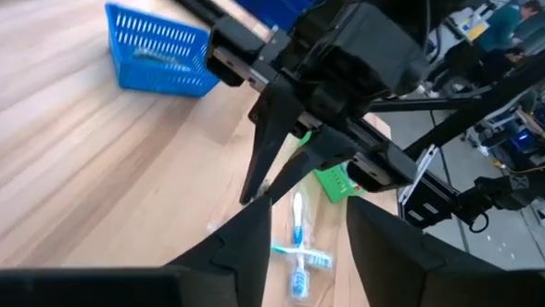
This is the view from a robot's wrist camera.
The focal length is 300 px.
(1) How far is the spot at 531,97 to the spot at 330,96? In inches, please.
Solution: 218
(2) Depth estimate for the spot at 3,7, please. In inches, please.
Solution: 15
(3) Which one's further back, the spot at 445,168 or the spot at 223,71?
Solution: spot at 445,168
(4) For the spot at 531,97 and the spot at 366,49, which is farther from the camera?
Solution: spot at 531,97
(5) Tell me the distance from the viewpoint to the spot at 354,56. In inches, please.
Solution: 7
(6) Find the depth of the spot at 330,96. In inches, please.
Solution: 8
